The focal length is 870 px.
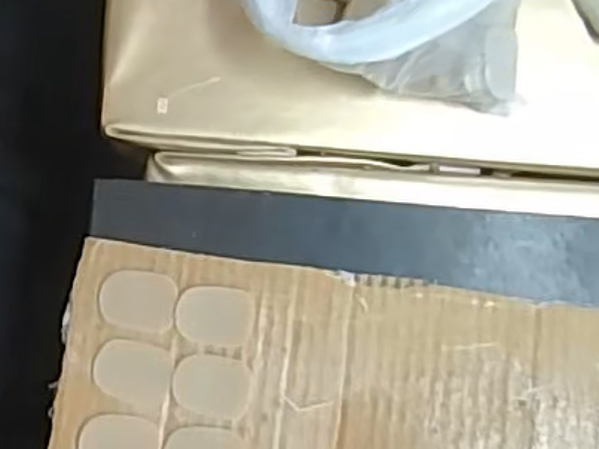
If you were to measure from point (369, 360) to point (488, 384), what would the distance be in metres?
0.052

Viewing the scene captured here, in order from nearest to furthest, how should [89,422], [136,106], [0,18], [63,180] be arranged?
[89,422] → [136,106] → [63,180] → [0,18]

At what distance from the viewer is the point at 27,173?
50.2 centimetres

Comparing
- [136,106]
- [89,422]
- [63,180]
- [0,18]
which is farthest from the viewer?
[0,18]

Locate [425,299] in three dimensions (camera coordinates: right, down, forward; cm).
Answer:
(5.6, 3.3, 40.3)

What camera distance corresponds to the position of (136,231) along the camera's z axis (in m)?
0.395

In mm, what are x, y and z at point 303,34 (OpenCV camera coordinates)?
(2, -85, 384)

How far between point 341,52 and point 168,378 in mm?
163

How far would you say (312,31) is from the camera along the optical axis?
383 mm

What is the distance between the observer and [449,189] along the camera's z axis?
445 mm

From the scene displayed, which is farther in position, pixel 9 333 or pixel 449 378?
pixel 9 333

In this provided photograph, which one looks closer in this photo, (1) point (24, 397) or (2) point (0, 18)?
(1) point (24, 397)

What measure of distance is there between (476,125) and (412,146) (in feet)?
0.111

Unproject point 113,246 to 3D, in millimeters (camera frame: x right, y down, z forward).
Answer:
(-85, 10, 391)

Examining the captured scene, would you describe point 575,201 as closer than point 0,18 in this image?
Yes

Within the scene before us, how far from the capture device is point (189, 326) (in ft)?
1.274

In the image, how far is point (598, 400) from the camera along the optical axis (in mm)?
404

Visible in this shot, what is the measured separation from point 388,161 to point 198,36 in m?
0.113

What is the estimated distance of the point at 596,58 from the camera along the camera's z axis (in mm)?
452

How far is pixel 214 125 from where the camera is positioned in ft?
1.382

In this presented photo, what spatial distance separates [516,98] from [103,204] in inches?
8.27

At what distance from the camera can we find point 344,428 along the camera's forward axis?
393 mm

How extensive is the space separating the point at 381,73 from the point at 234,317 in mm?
132
